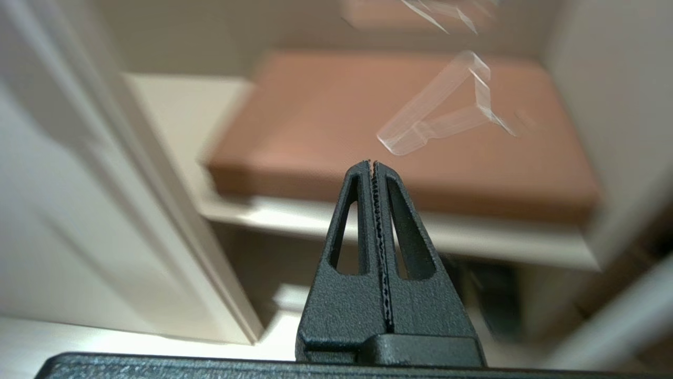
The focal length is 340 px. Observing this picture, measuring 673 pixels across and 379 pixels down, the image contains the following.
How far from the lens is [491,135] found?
0.611 metres

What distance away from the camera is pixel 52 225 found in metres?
0.562

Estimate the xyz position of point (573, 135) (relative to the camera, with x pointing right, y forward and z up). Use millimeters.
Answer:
(420, 599, 103)

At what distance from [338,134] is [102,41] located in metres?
0.380

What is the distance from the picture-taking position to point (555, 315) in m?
0.663

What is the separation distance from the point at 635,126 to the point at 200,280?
0.747 metres

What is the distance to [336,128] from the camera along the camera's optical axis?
644 millimetres

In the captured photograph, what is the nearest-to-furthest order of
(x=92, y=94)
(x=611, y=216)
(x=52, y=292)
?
(x=92, y=94) < (x=611, y=216) < (x=52, y=292)

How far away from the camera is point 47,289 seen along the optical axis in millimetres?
786

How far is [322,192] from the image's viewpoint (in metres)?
0.612

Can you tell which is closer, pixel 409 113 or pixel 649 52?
pixel 649 52

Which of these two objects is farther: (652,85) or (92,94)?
(652,85)

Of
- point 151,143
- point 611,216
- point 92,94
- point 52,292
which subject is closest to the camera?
point 92,94

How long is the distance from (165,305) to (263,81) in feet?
1.784

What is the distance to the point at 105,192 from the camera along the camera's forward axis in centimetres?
47.0

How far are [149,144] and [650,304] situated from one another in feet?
2.289

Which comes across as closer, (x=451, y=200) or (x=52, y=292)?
(x=451, y=200)

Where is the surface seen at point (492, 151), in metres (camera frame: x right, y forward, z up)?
(0.266, 0.583, 0.070)

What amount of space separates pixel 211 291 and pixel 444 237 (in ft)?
1.488

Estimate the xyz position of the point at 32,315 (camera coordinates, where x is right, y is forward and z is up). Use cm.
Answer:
(-87.6, 96.4, -35.1)

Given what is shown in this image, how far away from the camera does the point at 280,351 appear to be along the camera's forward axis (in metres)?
0.872

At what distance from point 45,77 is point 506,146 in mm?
643

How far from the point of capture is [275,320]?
922 mm
